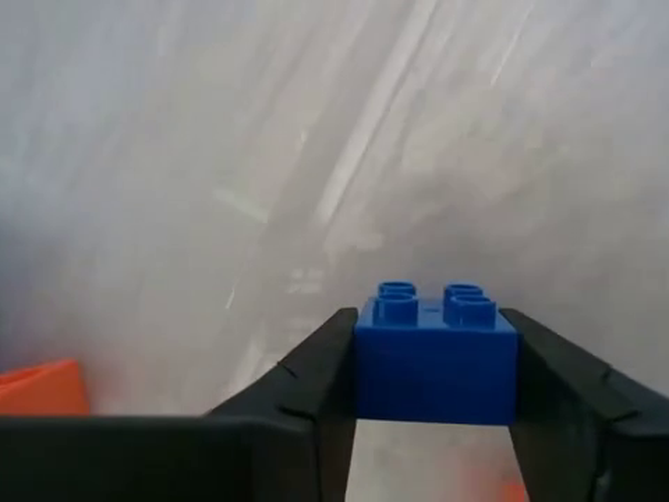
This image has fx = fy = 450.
From where the camera stands, is point (70, 131) or point (604, 101) closer? Tell me briefly.
Point (604, 101), it seems.
How far is it from point (478, 455) over to point (616, 241)? Tell me briefly.
Straight line: 75 mm.
Depth to point (296, 123), please. Tell me briefly.
Roughly 135 mm from the viewpoint.
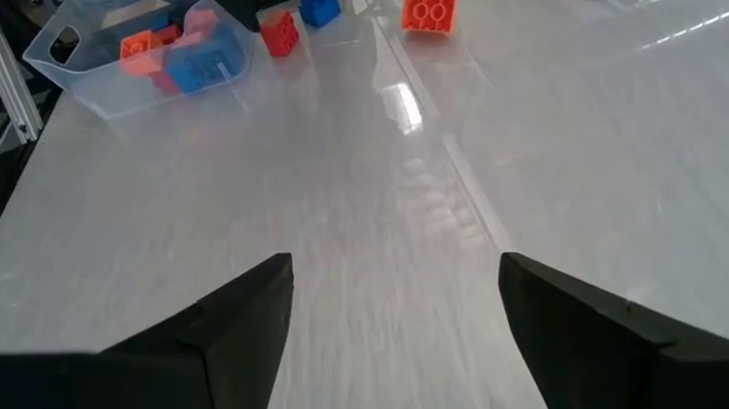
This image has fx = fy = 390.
From where the camera stands, is point (637, 100) or point (545, 278) closer? Tell me briefly.
Point (545, 278), it seems.
How far is it from point (263, 151) over to point (171, 252)? Tell me briefly.
Straight line: 106 mm.
Depth to point (171, 252), please. Tell me briefly.
Roughly 282 mm from the viewpoint.
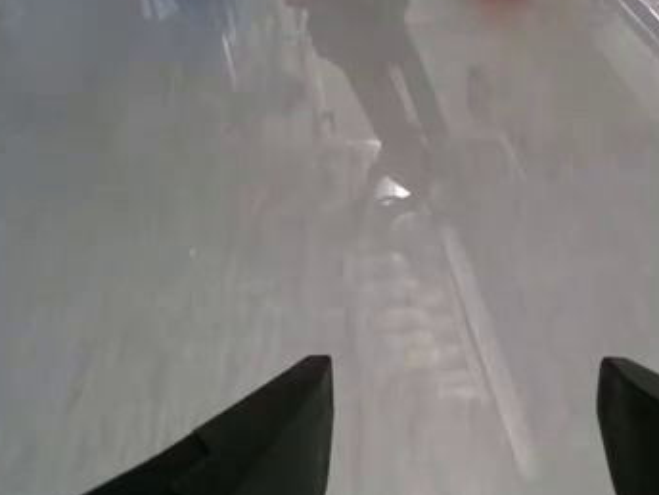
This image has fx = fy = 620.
From where the camera stands, is point (564, 430) or point (186, 29) closer? Tell me briefly.
Point (564, 430), it seems.
How far is it from point (564, 430) over to point (186, 29)? Tell me briefly.
Straight line: 337 mm.
Depth to point (37, 282), please. Tell me briefly.
Roughly 265 mm from the viewpoint.
